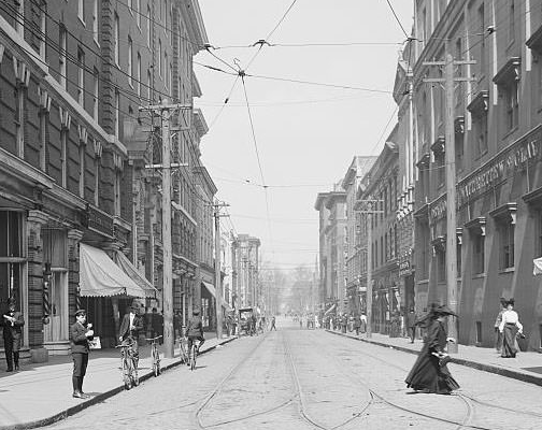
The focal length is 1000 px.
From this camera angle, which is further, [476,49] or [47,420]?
[476,49]

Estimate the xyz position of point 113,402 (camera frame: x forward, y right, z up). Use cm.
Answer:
(1880, -291, -345)

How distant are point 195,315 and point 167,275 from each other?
3.67 m

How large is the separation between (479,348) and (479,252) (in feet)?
18.5

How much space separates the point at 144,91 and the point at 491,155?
61.5 ft

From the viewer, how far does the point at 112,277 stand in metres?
36.2

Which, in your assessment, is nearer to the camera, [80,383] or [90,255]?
[80,383]

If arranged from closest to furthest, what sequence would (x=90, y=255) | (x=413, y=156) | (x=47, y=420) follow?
(x=47, y=420) < (x=90, y=255) < (x=413, y=156)

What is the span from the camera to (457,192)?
46.2 meters

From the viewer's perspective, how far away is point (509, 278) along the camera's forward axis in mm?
35752

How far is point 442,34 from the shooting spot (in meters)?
49.4

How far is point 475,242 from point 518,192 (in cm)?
803

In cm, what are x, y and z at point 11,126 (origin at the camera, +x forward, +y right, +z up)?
(2630, -684, 234)

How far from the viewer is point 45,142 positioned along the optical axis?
30133 millimetres

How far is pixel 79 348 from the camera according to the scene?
1796cm

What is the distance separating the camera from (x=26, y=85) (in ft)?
90.2

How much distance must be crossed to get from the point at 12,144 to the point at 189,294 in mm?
49287

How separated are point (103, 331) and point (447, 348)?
1426 centimetres

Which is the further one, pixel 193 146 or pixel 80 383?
pixel 193 146

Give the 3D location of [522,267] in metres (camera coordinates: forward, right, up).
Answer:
(33.39, 8.29, -1.71)

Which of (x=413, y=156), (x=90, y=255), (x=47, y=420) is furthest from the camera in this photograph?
(x=413, y=156)

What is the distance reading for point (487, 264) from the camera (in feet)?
128

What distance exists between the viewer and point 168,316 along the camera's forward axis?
111 feet
